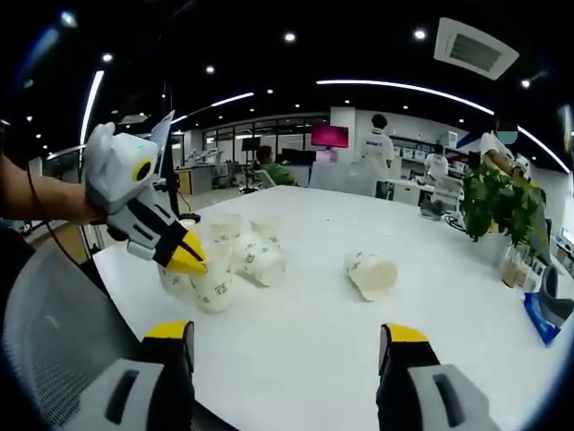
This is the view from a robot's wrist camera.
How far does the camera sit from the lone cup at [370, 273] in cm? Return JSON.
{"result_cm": 26.6}
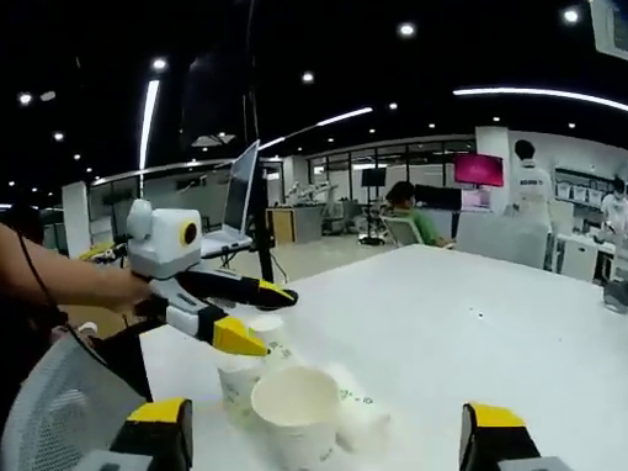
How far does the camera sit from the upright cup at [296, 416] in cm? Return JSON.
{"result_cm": 16.1}
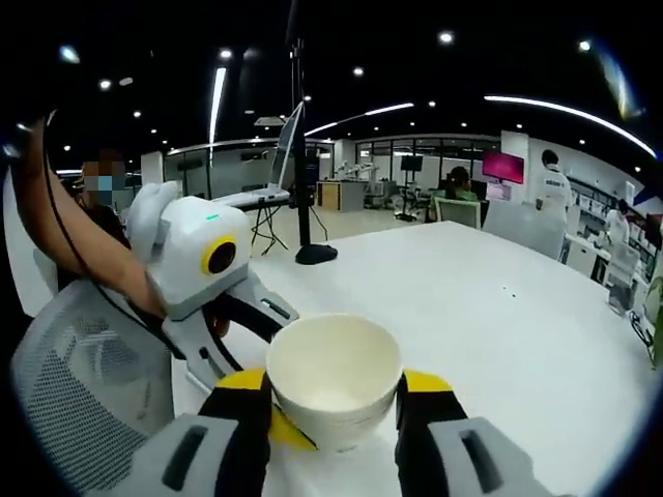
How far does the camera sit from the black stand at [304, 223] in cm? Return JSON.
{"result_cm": 71.8}
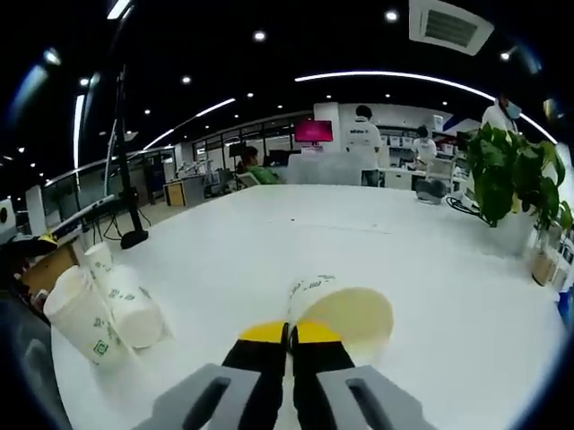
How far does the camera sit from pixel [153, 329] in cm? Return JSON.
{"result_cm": 14.3}
